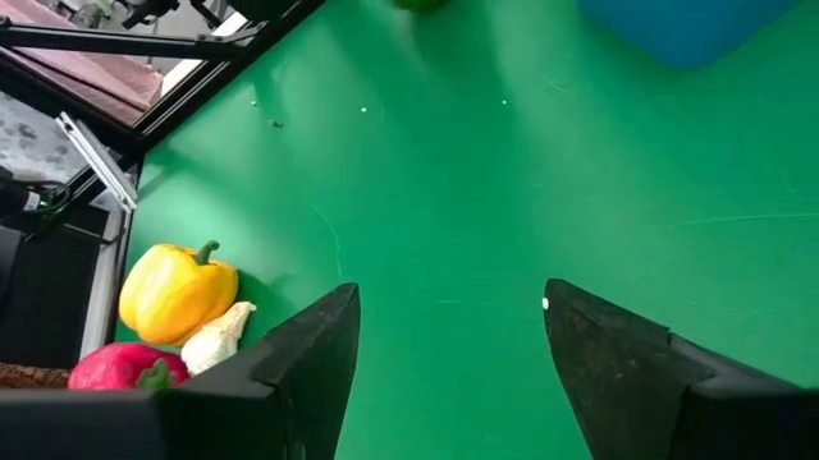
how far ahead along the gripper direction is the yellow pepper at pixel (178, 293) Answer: Estimated 184 millimetres.
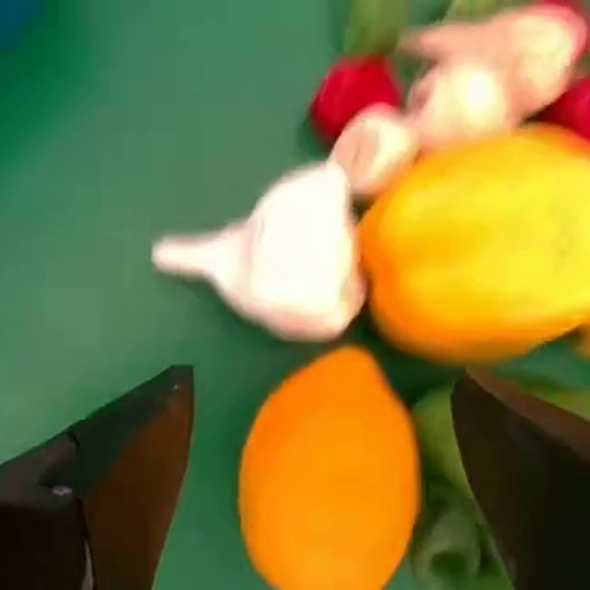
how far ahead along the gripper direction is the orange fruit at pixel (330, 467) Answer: Estimated 24 millimetres.
